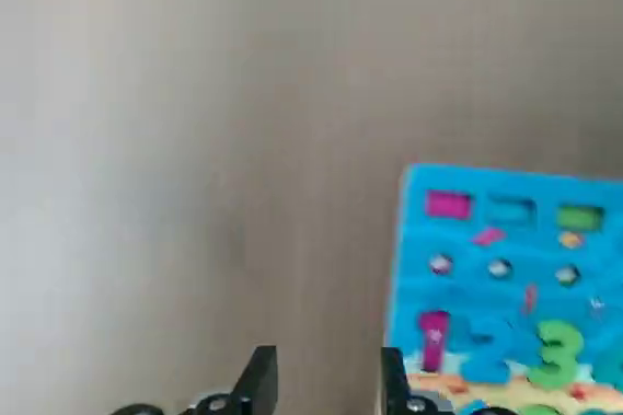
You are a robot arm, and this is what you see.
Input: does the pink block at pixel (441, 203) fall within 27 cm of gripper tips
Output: Yes.
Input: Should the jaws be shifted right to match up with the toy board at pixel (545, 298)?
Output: Yes.
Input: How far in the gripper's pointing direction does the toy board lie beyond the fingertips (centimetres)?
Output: About 8.2 cm, forward only.
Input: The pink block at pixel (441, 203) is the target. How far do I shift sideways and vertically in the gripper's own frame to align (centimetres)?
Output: Shift 5.5 cm right and 5.6 cm up.
